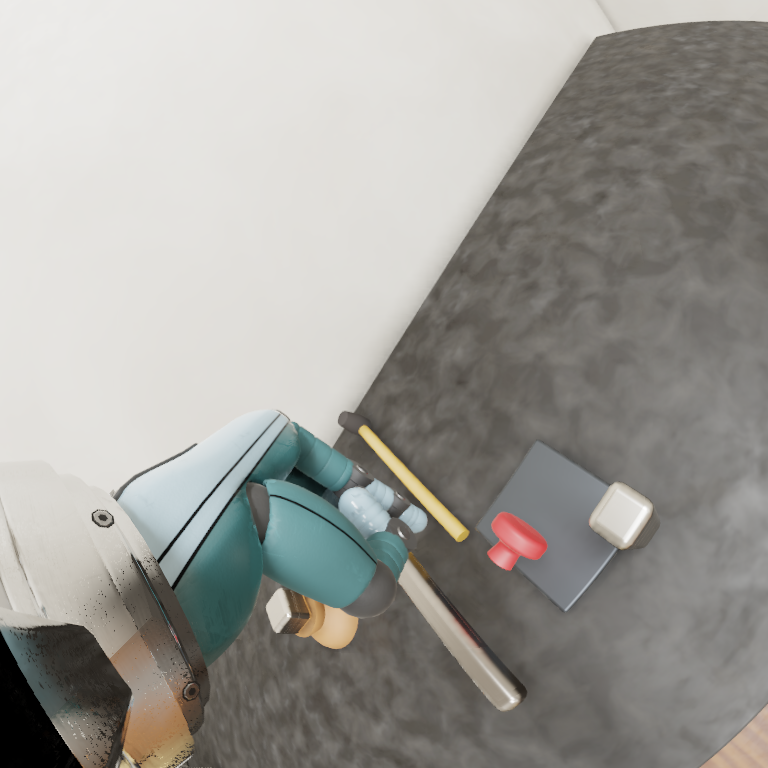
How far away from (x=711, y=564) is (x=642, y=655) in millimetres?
88

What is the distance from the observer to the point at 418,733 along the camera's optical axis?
235 mm

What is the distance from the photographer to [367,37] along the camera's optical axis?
353 millimetres

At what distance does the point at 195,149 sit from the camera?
1.099 feet

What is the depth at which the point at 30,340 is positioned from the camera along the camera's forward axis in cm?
30.1

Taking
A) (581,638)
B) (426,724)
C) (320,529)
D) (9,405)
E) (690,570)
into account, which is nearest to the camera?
(320,529)

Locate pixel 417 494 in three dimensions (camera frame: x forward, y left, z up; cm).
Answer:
(38.2, -3.9, -12.8)

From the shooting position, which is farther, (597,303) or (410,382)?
(410,382)

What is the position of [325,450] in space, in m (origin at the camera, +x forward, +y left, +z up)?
(0.124, 0.022, -0.025)

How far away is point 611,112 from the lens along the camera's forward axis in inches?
15.00

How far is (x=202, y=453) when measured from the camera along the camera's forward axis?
0.07 metres

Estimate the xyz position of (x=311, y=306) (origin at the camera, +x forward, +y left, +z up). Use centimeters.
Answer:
(50.2, 10.9, 11.7)

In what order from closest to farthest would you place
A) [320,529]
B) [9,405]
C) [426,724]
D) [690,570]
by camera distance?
[320,529], [690,570], [426,724], [9,405]

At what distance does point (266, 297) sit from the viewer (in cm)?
46.4

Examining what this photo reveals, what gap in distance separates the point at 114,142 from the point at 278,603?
2.104ft

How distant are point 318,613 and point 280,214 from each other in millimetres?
536

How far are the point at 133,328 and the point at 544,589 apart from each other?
567 millimetres

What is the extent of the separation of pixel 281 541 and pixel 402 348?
0.49 m

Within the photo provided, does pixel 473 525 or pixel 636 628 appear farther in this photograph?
pixel 473 525

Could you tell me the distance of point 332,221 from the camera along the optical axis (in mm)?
466

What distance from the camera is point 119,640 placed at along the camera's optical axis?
0.02 m

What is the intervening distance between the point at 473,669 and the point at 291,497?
208 mm

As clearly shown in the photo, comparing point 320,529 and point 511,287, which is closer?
point 320,529
